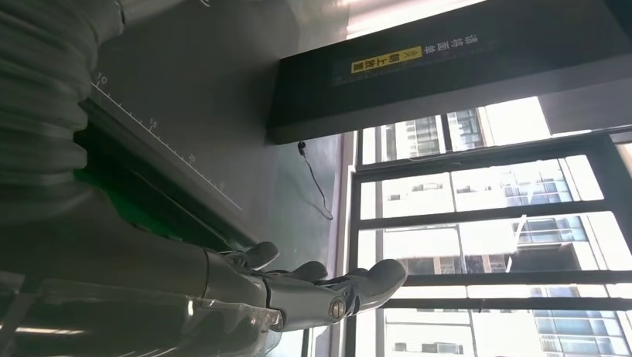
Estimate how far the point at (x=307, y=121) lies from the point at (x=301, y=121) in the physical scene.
They're about 1.0 cm apart.
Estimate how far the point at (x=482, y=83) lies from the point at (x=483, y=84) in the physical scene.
They're about 0.2 cm apart.
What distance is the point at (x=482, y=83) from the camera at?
Approximately 41.8 cm.
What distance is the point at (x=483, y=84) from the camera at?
Depth: 41.6 cm.
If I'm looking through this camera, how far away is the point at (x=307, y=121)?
About 49.5 cm.
